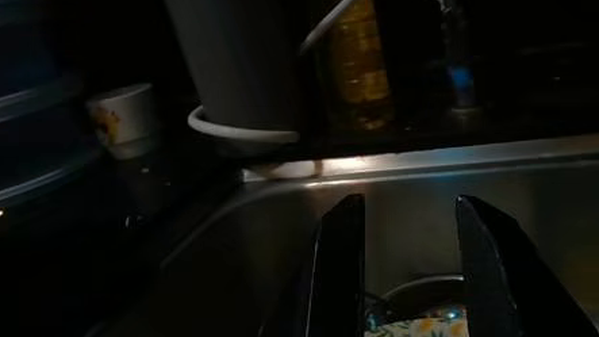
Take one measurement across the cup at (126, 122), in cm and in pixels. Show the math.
Actual span ~ 7.4 cm
Endpoints: (97, 130), (154, 115)
Apparent span = sqrt((154 - 97)**2 + (130 - 115)**2) = 59 px
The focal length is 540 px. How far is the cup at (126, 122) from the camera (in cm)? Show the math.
Distance from the camera = focal length * actual span / apparent span = 540 * 7.4 / 59 = 67.7 cm
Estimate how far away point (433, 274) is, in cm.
57.9
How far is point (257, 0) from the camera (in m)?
0.568
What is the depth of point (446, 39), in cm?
52.9
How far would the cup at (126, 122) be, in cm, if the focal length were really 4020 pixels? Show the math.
Distance from the camera = focal length * actual span / apparent span = 4020 * 7.4 / 59 = 504.2 cm
